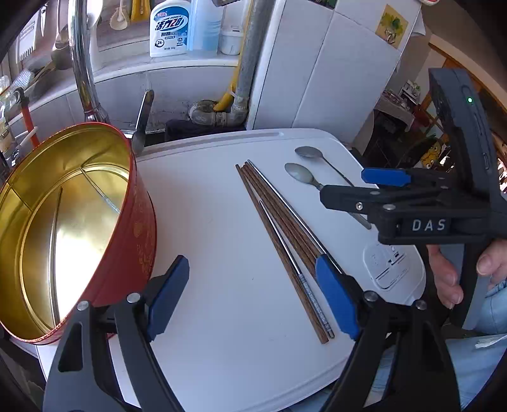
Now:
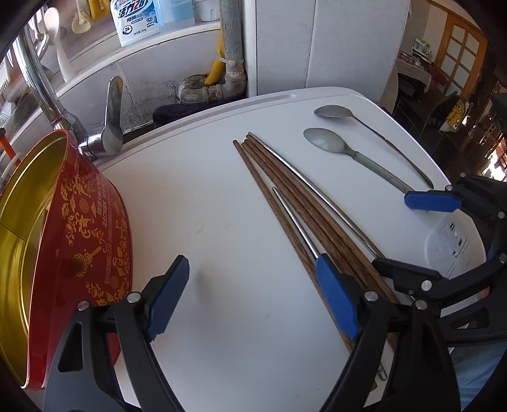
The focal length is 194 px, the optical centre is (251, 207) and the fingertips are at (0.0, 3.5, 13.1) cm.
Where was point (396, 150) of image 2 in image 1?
[351, 185]
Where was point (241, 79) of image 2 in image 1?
[243, 112]
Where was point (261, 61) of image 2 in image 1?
[263, 102]
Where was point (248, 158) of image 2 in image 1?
[245, 179]
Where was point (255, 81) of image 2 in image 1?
[254, 117]
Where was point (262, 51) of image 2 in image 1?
[266, 95]
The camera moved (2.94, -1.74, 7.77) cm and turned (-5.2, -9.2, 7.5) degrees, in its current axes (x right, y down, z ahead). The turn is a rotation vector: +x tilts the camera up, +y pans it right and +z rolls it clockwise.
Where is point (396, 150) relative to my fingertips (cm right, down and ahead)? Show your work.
Match in image 1: (351, 185)
Lens distortion: too large to triangulate
Depth ≈ 16.9 cm
Right of the camera ≈ 16.6 cm
Down from the camera ≈ -6.6 cm
From the fingertips = (right, down, depth) - fingertips = (16.6, -6.6, 16.9) - (0.0, 3.5, 13.1) = (16.6, -10.1, 3.8) cm
If I closed now, would that point be between the fingertips? no
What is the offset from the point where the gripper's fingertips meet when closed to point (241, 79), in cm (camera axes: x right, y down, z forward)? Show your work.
Match in image 1: (243, 112)
Lens distortion: significant, but it mostly cancels in the depth
With the camera's turn undone = (243, 112) rotated by (5.2, 9.2, -7.5) degrees = (260, 89)
Disparity in x = 260 - 241 = 19 px
Pixels from centre = 260 - 251 = 9 px
Depth = (focal length · move right - pixels from centre · move ahead) / disparity = (194 · 2.94 - 9 · 7.77) / 19 = (570.36 - 69.93) / 19 = 500.43 / 19 = 26.3 cm
Right of the camera ≈ -1.6 cm
Down from the camera ≈ -20.8 cm
From the fingertips = (right, down, depth) - fingertips = (-1.6, -20.8, 26.3) - (0.0, 3.5, 13.1) = (-1.6, -24.3, 13.2) cm
If I closed now, would that point be between the fingertips? no
